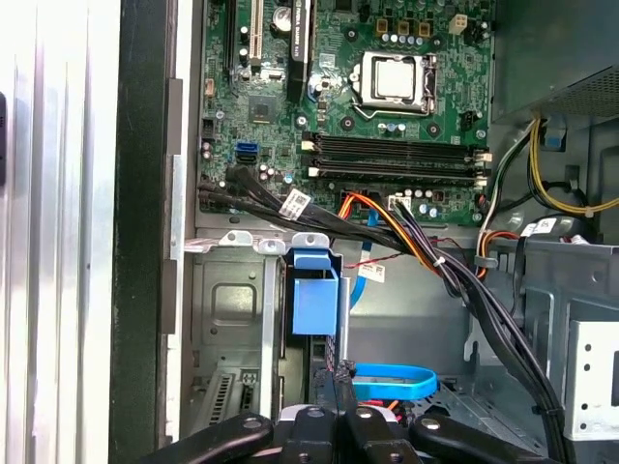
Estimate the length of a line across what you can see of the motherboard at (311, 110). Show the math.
Physical span ≈ 24.4 cm
Edges: (202, 109), (487, 112)
Span in the image = √((487 - 202)² + (112 - 109)²) = 285 px
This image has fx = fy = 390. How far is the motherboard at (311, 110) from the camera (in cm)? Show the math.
Distance from the camera = focal length × physical span / span in the image = 390 × 24.4 / 285 = 33.4 cm
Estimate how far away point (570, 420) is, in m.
0.192
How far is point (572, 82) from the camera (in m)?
0.252
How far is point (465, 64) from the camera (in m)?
0.330
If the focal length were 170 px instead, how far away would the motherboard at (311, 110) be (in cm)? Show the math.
Distance from the camera = focal length × physical span / span in the image = 170 × 24.4 / 285 = 14.6 cm
